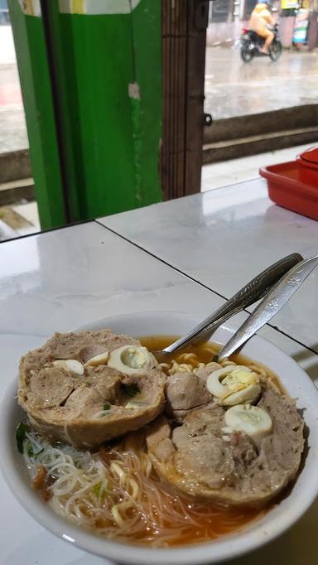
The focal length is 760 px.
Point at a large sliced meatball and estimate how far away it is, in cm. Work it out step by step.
Position in the image: (230, 453)
Edges: (151, 458), (301, 448)
Apparent size = √((301 - 151)² + (458 - 448)²) = 150 px
Physical size ≈ 8.3 cm
Depth = focal length · physical size / apparent size = 760 · 8.3 / 150 = 42.1 cm
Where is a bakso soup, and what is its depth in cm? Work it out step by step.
Position in the image: (155, 437)
Edges: (26, 412), (299, 466)
Apparent size = √((299 - 26)² + (466 - 412)²) = 278 px
Physical size ≈ 16.0 cm
Depth = focal length · physical size / apparent size = 760 · 16.0 / 278 = 43.7 cm
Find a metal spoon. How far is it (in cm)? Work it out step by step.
Position in the image: (233, 304)
Edges: (159, 360), (300, 256)
Apparent size = √((300 - 159)² + (360 - 256)²) = 175 px
Physical size ≈ 13.0 cm
Depth = focal length · physical size / apparent size = 760 · 13.0 / 175 = 56.5 cm
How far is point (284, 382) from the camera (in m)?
0.482
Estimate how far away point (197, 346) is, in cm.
53.4
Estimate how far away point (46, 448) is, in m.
0.442
